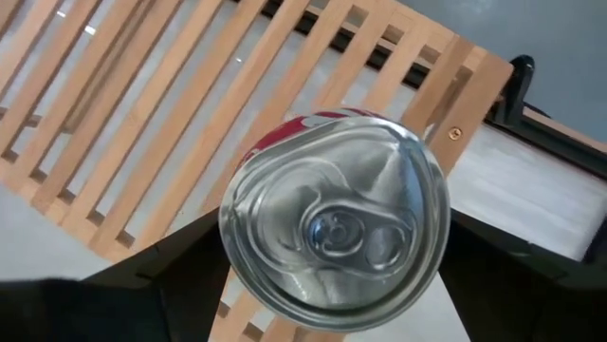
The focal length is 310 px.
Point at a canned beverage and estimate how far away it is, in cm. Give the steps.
Position in the image: (334, 210)
Opposite edges: (239, 169), (436, 268)
Size in the image = √((436 − 239)² + (268 − 169)²) = 220 px
Physical size ≈ 6.0 cm
Distance = focal length × physical size / size in the image = 310 × 6.0 / 220 = 8.5 cm
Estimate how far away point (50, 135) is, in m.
0.226
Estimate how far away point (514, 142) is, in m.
0.349
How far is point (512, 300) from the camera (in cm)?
6.9
